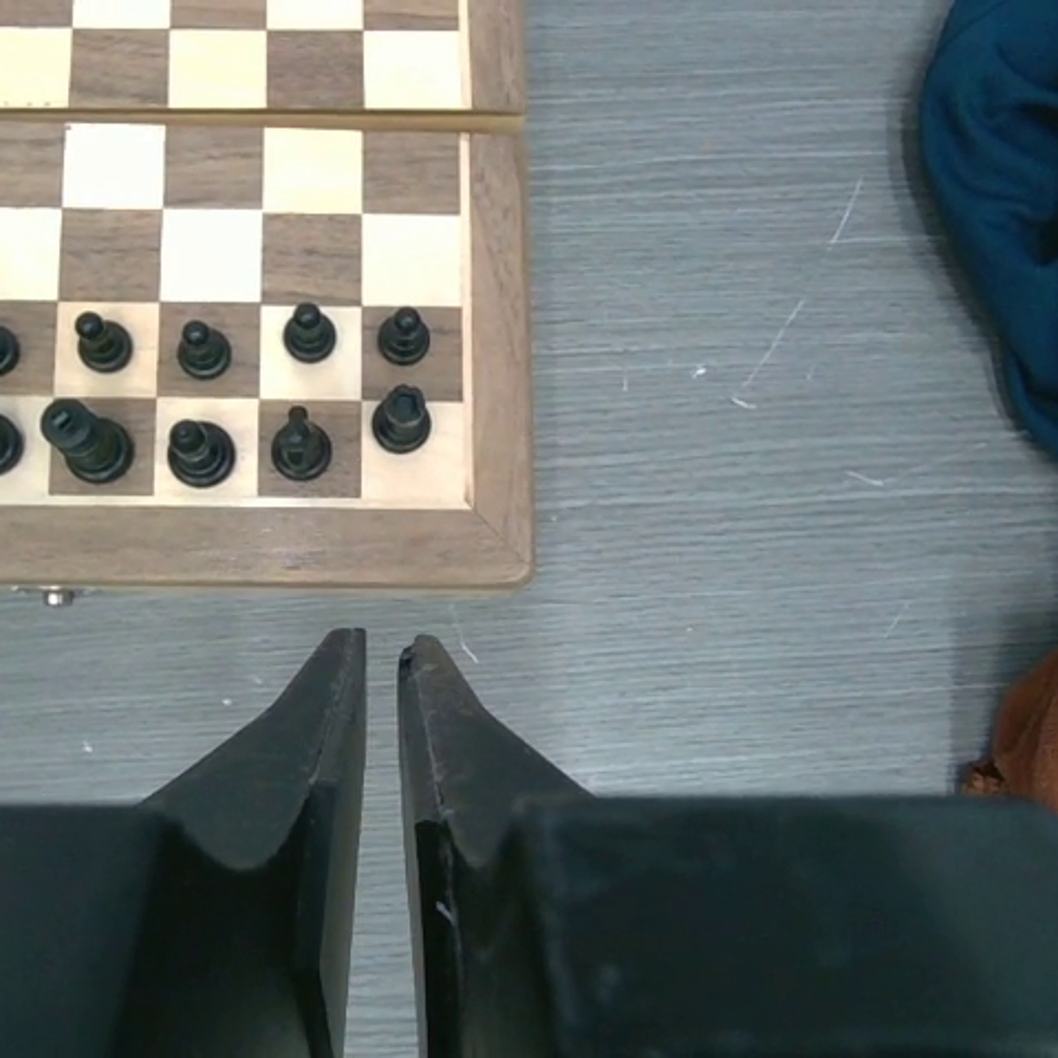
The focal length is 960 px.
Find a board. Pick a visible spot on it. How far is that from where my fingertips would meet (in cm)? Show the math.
Where the fingertips would meet: pixel (376, 656), depth ≈ 14.9 cm
Board: pixel (157, 219), depth ≈ 29.1 cm
Forward = object depth - fingertip depth = 29.1 - 14.9 = 14.2 cm
Right of the fingertips ≈ -7.0 cm
Down from the fingertips ≈ -11.6 cm
Distance = √(forward² + right² + down²) = √(14.2² + (-7.0)² + (-11.6)²) = 19.6 cm
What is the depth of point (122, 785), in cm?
29.3
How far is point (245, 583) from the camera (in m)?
0.280
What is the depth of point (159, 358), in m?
0.286
